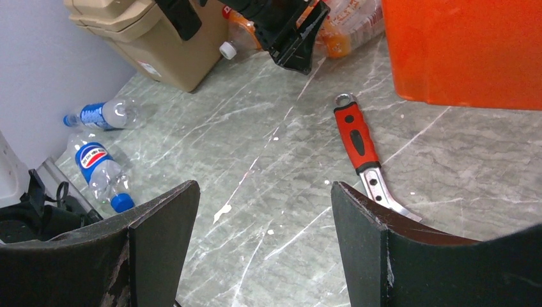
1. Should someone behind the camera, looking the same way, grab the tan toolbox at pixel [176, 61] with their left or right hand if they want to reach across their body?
right
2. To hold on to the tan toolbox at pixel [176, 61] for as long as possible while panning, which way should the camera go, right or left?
left
